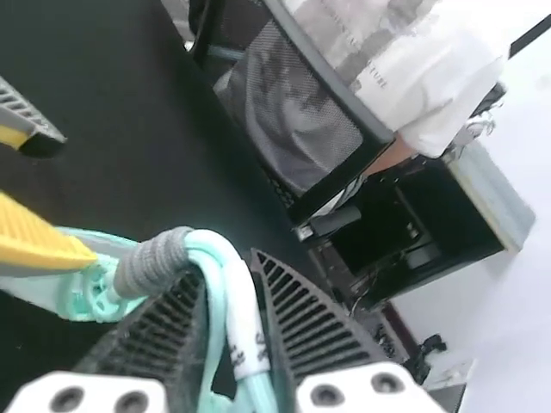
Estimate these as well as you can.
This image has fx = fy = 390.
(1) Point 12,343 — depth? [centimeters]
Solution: 29.3 centimeters.
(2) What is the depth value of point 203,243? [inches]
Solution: 4.6 inches.
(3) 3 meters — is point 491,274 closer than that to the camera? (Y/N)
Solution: Y.
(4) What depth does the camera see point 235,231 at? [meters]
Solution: 0.506 meters.
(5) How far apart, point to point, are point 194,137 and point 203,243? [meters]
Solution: 0.469 meters.
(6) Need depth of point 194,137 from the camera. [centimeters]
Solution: 56.5 centimeters.
